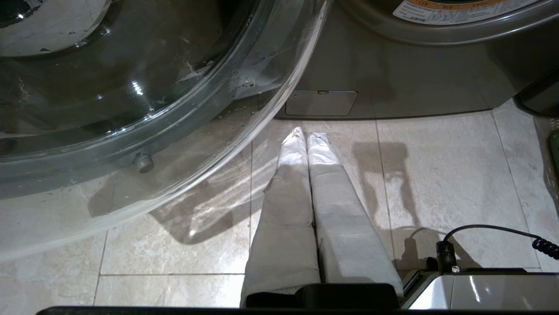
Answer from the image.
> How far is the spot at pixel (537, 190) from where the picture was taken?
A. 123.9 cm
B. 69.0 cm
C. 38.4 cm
B. 69.0 cm
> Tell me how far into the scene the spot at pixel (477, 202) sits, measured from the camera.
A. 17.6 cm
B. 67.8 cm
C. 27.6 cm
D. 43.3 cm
B. 67.8 cm
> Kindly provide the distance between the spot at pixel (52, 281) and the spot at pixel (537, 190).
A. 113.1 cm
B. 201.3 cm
A. 113.1 cm
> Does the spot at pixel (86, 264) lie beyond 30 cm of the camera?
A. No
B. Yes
B. Yes
